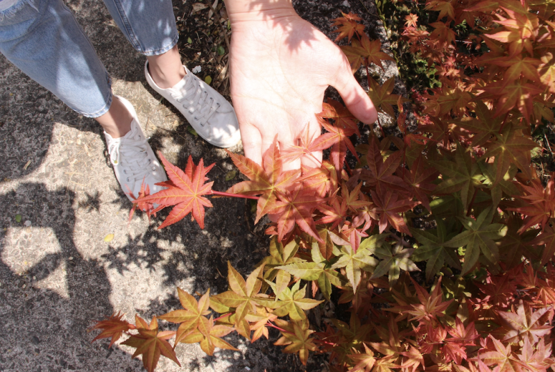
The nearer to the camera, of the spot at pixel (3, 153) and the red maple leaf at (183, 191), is the red maple leaf at (183, 191).
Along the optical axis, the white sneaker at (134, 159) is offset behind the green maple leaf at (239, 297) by 27.5 cm.
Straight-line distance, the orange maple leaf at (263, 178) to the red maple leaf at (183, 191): 8.1 cm.
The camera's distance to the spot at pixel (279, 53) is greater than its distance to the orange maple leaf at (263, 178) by 15.0 cm.
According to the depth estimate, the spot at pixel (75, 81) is 53.3 cm from the camera.
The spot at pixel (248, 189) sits 38.8 cm from the camera.
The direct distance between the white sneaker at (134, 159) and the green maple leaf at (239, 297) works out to 38.8 cm.
